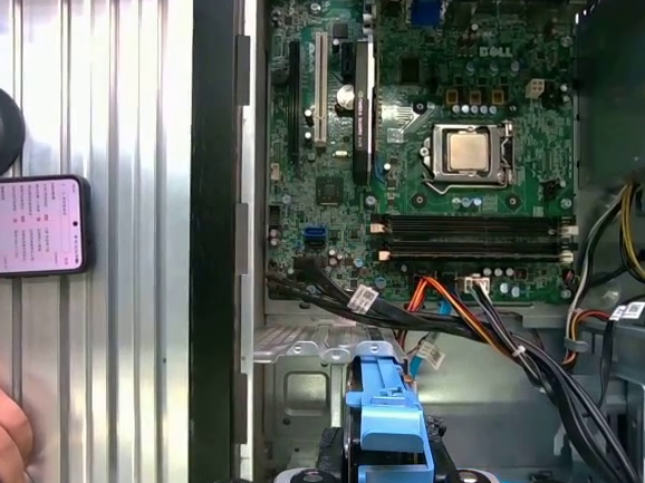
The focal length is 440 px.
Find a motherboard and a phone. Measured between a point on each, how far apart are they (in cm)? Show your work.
Motherboard: pixel (420, 142), depth ≈ 35.0 cm
Phone: pixel (42, 209), depth ≈ 34.9 cm
Gap in the image plane ≈ 30.6 cm
Depth gap = 35.0 − 34.9 = 0.1 cm
Total distance = √(gap in the image plane² + depth gap²) = √(30.6² + 0.1²) = 30.6 cm
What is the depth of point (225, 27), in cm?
19.2
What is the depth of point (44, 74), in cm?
36.2
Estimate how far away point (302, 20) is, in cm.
34.9
